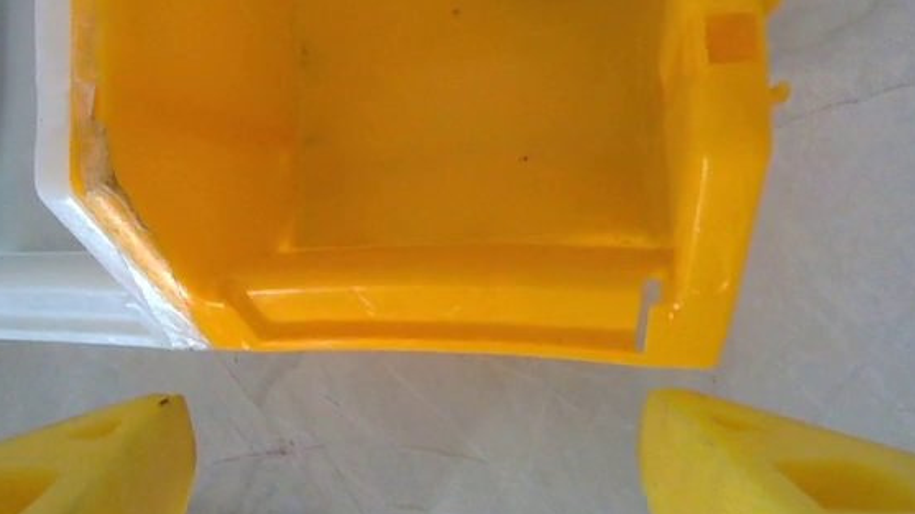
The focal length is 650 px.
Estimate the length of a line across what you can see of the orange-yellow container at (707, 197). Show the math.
Physical size ≈ 12.8 cm
Opposite edges: (38, 77), (767, 77)
Size in pixels = 767 - 38 = 729 px
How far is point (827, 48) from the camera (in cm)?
15.4
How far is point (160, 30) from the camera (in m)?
0.136
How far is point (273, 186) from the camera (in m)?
0.175
